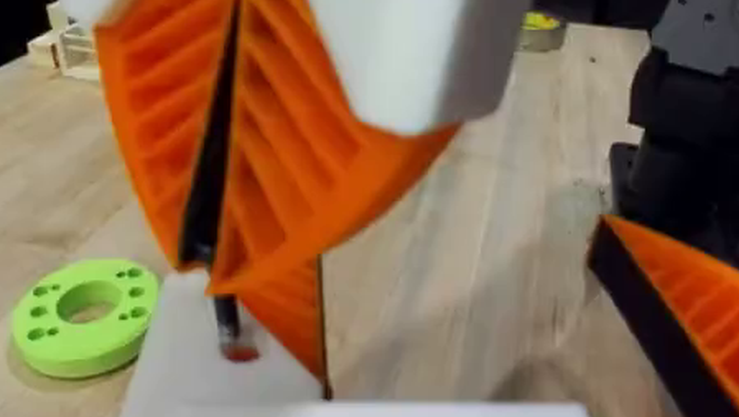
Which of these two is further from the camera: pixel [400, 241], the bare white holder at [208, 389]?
Between the bare white holder at [208, 389] and pixel [400, 241], the one that lies farther from the camera is pixel [400, 241].

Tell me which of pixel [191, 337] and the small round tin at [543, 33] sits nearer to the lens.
Looking at pixel [191, 337] and the small round tin at [543, 33], the camera sits closer to pixel [191, 337].

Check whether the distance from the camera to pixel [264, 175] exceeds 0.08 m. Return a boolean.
True

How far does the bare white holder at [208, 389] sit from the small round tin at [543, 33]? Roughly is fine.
The distance separating the small round tin at [543, 33] and the bare white holder at [208, 389] is roughly 0.78 m.

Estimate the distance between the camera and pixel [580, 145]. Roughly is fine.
From the look of it, pixel [580, 145] is 0.60 m from the camera.

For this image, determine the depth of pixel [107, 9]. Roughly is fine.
From the lens, pixel [107, 9] is about 0.10 m away.

